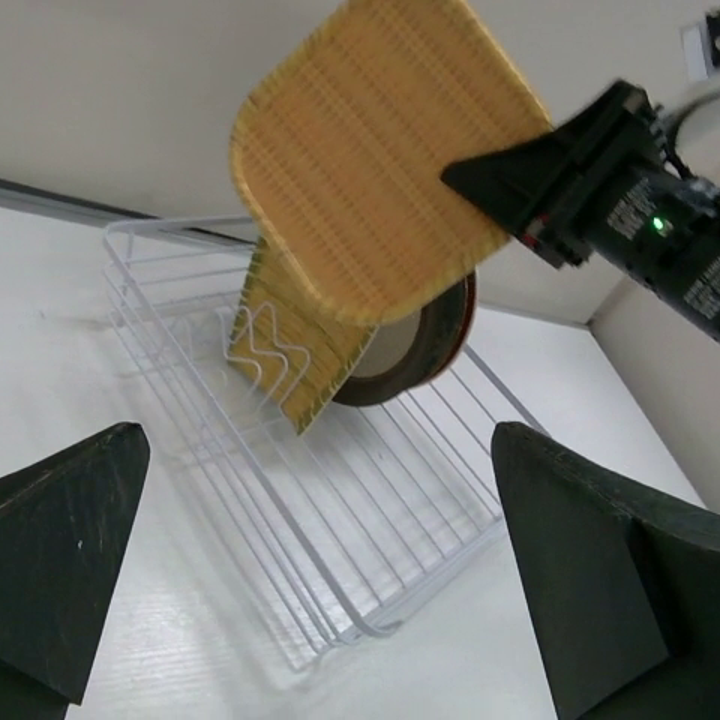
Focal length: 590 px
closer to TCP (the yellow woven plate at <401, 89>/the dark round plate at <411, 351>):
The yellow woven plate
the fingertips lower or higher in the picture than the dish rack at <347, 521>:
Higher
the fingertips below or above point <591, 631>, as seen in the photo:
Above
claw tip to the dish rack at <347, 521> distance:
42.3 centimetres
